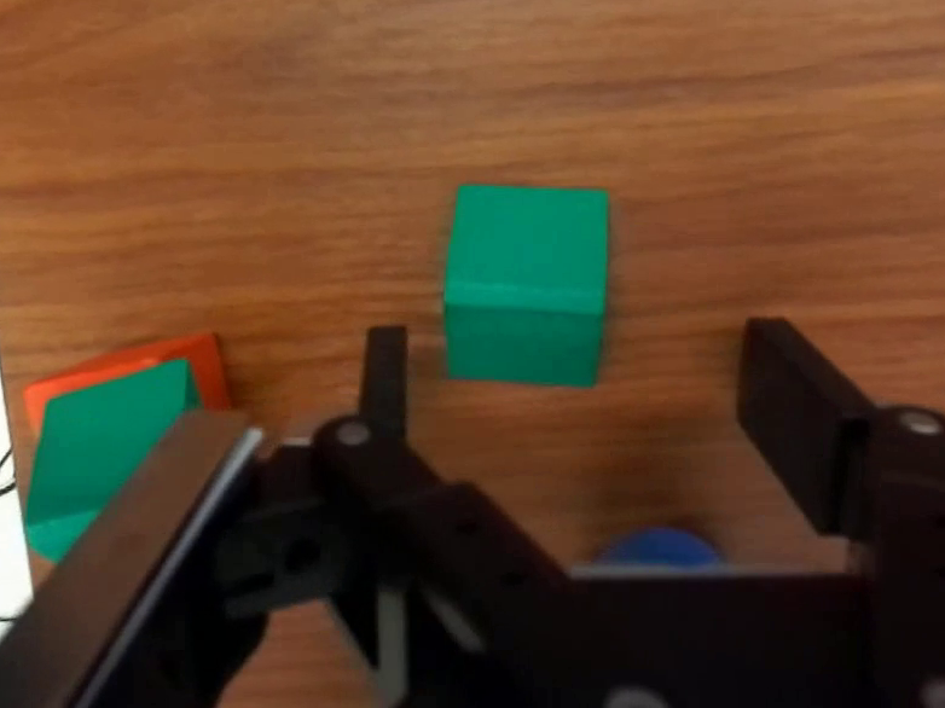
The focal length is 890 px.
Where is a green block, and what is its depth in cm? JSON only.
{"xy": [525, 292], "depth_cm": 17.1}
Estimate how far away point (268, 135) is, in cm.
20.0
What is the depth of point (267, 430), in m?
0.210
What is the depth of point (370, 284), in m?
0.201
